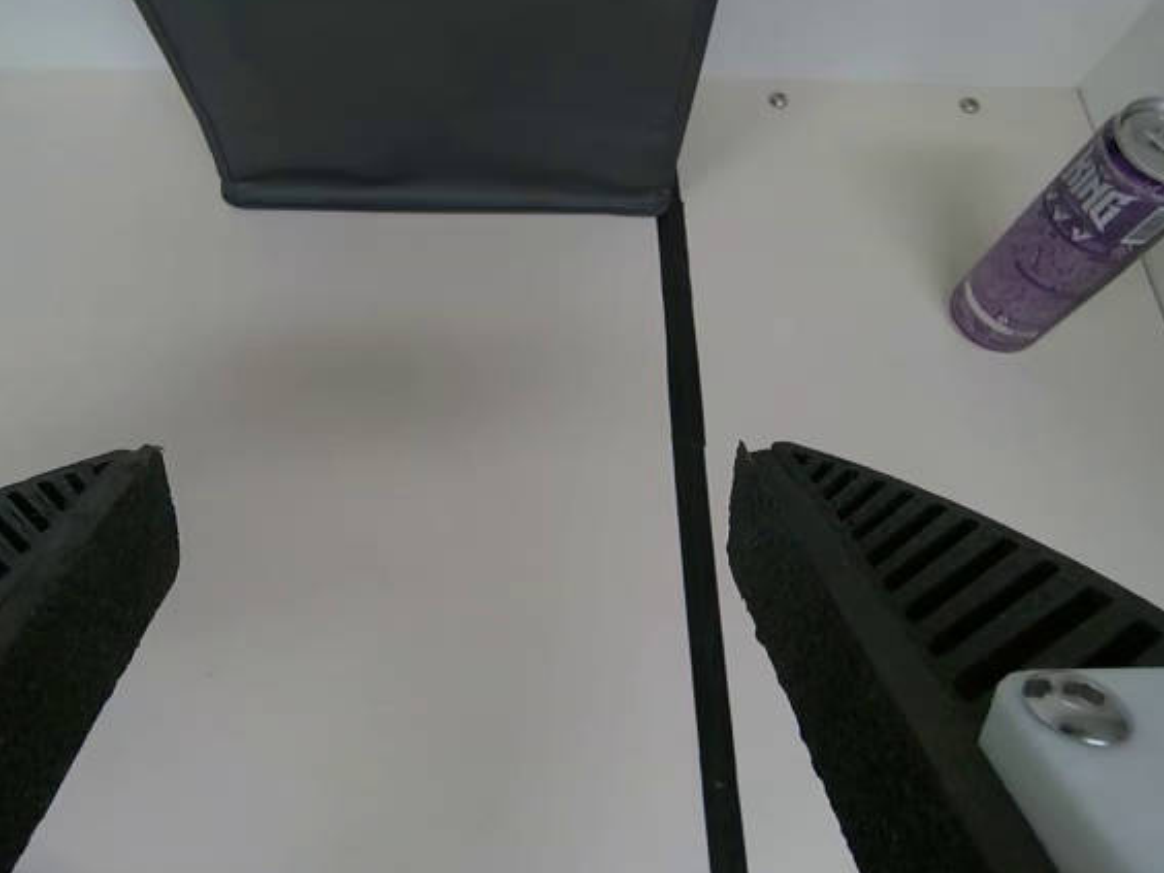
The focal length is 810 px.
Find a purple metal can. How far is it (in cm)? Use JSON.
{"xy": [1057, 252], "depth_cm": 41.8}
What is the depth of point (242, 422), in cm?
47.4
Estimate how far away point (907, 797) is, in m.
0.07
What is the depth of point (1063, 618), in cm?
7.5
